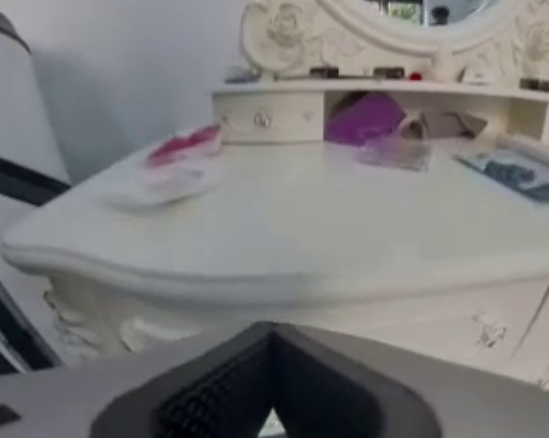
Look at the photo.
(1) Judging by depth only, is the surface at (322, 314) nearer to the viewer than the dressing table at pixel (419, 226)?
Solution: Yes.
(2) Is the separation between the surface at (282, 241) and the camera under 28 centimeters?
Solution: Yes.
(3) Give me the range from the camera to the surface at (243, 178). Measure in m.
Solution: 0.30 meters.
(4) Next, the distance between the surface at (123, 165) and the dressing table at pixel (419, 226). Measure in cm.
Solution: 36 centimeters.
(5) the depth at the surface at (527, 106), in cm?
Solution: 38 centimeters.
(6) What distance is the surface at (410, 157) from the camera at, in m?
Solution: 0.32 meters.
